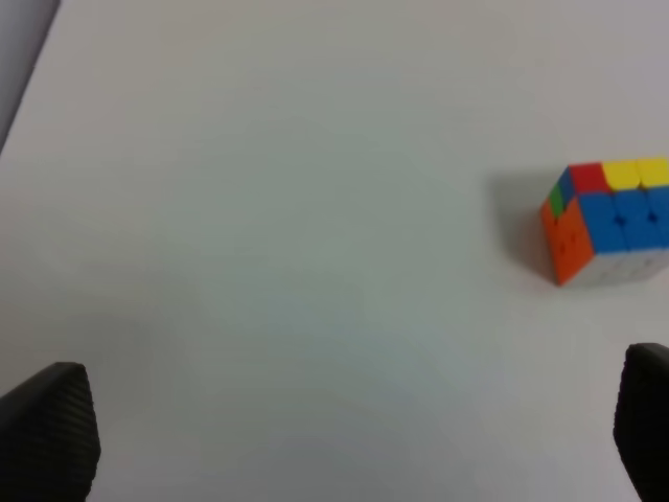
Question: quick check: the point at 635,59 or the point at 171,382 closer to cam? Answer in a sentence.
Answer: The point at 171,382 is the nearer one.

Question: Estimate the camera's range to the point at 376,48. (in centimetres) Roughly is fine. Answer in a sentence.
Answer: The camera is 45 cm from the point at 376,48.

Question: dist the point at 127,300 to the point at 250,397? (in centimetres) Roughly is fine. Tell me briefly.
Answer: Straight line: 9 cm.

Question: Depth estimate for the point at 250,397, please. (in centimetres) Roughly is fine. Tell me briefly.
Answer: Maybe 36 cm.

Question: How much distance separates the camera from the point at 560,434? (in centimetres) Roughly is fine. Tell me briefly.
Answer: Depth: 35 cm.

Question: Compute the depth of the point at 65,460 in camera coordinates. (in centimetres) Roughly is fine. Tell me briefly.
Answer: Roughly 11 cm from the viewpoint.

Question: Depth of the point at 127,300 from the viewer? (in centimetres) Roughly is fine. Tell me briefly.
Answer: Maybe 38 cm.

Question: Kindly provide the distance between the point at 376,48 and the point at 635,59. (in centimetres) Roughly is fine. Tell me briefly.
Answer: 18 cm

